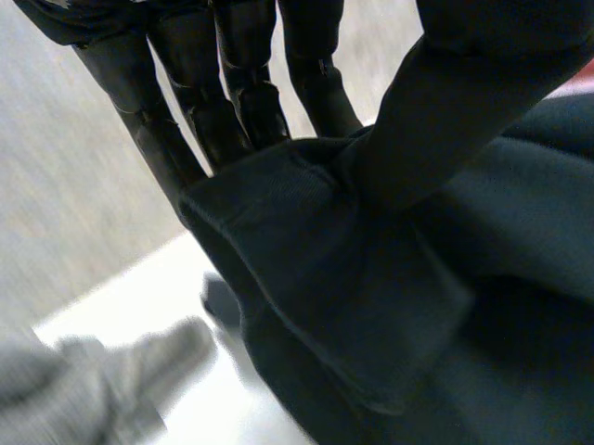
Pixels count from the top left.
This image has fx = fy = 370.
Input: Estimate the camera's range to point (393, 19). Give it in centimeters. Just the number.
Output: 80.9
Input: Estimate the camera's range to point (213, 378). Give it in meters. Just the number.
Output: 0.293
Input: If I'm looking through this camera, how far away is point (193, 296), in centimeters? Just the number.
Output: 43.4
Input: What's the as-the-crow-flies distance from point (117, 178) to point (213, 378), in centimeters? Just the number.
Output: 44.2
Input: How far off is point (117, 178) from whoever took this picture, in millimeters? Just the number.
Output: 608
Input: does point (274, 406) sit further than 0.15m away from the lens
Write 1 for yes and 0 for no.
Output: 1
